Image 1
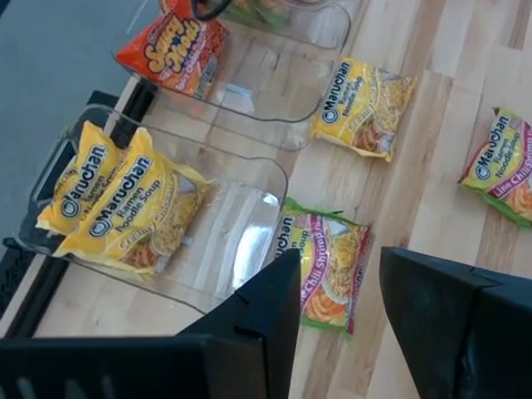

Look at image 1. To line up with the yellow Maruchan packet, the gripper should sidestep left.
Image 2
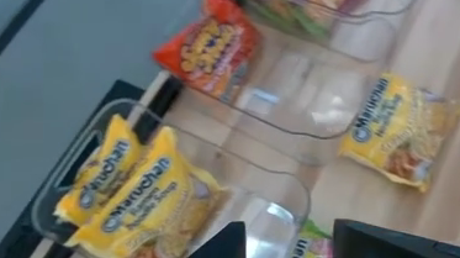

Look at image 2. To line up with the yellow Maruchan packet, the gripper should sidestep right.
